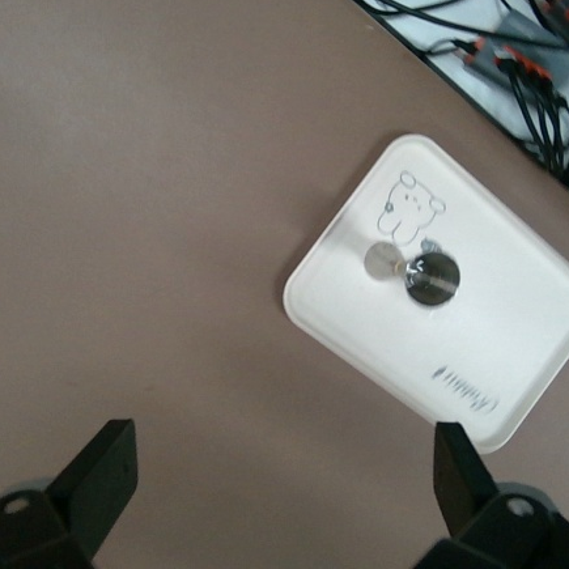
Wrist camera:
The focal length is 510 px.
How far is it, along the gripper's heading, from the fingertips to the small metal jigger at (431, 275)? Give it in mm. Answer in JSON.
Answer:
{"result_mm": 237}
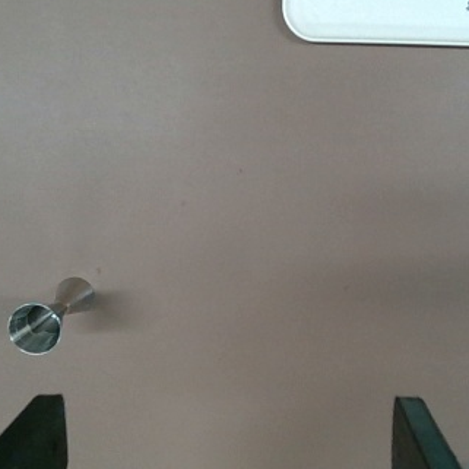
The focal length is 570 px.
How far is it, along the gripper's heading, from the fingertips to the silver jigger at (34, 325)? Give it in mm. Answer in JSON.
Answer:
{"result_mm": 341}
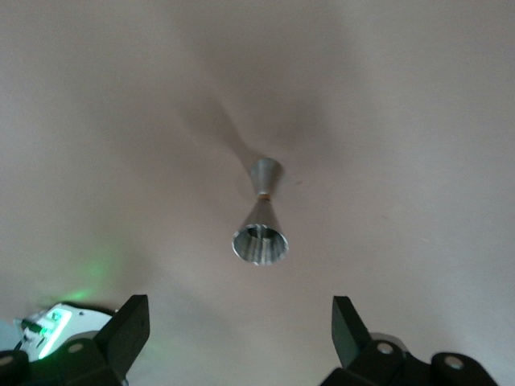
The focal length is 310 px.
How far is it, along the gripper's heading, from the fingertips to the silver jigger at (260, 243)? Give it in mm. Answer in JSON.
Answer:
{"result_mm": 119}
